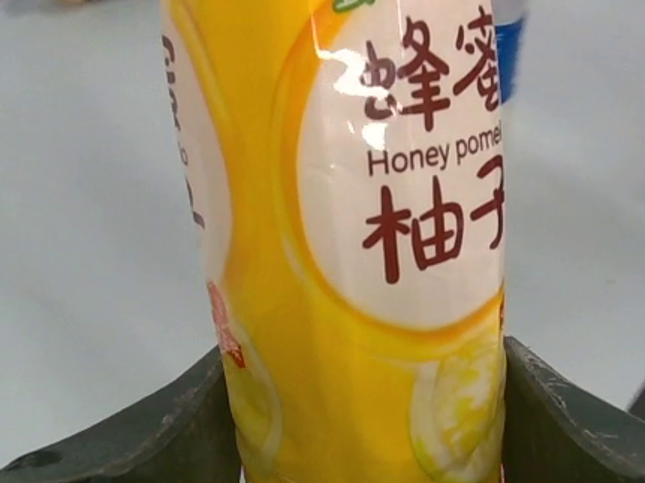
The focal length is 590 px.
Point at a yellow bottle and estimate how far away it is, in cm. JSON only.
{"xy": [329, 39], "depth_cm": 7.5}
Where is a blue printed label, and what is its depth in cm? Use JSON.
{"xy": [506, 32], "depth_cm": 34.2}
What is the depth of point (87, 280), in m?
0.451
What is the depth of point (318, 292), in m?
0.085
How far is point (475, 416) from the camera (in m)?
0.102
